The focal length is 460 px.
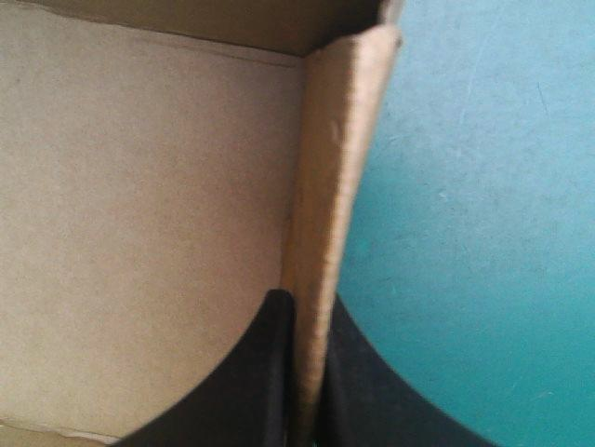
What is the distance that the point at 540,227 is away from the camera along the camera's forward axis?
172 mm

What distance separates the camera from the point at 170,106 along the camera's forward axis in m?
0.176

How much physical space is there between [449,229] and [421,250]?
0.042 feet

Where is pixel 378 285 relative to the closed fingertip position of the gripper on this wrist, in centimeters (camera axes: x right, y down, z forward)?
(3.1, 0.1, 5.8)

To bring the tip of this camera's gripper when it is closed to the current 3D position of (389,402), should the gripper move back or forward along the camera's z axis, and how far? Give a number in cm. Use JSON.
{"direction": "back", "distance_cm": 5.1}

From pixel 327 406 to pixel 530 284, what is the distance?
13.1 cm

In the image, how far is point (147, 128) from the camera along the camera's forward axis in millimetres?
178

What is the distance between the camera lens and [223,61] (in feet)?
0.561

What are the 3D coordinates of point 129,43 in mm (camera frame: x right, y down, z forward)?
(-60, -57, 168)

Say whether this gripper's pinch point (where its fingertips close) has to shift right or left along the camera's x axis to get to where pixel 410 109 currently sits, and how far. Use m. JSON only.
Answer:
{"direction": "right", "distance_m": 0.039}

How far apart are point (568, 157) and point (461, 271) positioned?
0.182 feet

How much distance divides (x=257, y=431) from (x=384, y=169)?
0.122 metres

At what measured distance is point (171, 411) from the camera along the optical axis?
0.068 meters

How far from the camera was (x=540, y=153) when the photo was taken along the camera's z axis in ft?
0.542

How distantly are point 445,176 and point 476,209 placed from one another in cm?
1.7

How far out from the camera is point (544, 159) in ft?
0.544

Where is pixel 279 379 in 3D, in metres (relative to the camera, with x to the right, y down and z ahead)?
(-0.003, 0.030, 0.079)

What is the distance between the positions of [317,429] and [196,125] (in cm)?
12.2

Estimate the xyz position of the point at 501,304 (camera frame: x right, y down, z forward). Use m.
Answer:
(0.079, 0.040, 0.179)

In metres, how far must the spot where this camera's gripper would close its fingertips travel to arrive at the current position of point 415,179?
0.075

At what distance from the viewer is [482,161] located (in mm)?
167

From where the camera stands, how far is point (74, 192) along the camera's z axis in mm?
185
